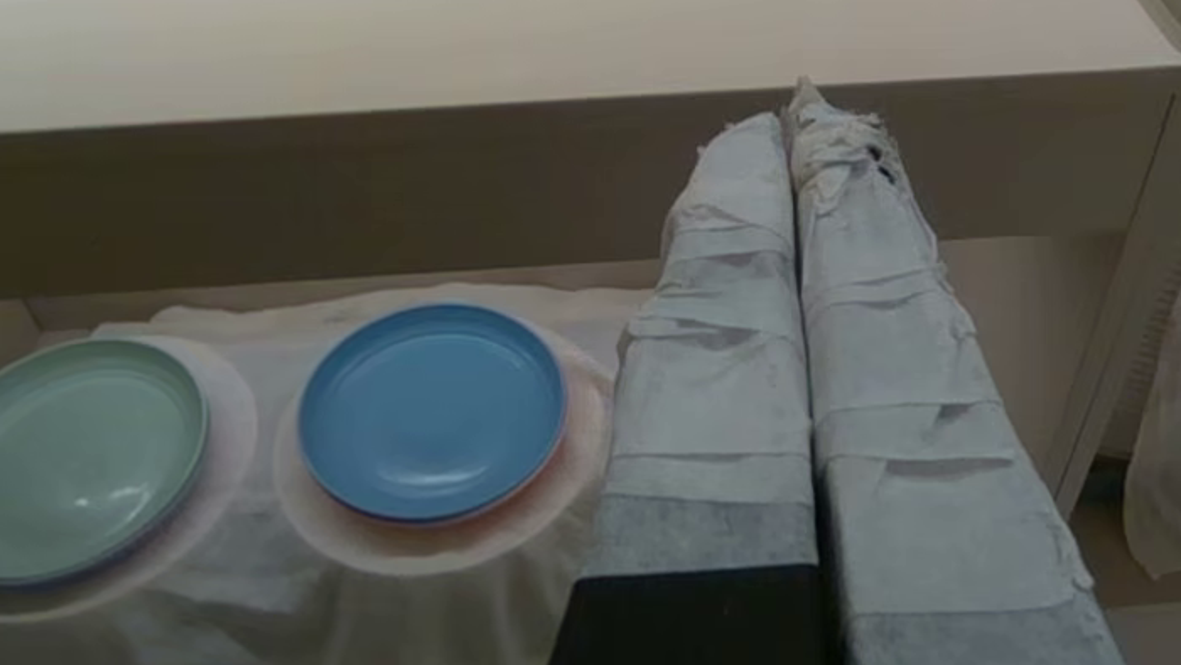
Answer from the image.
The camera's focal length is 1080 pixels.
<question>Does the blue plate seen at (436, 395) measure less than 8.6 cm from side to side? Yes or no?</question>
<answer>No</answer>
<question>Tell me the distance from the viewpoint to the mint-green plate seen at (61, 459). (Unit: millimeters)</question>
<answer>779</answer>
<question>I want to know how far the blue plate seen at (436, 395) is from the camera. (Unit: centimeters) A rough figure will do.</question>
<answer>82</answer>
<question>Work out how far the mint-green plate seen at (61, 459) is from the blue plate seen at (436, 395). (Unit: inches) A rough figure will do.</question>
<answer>11</answer>
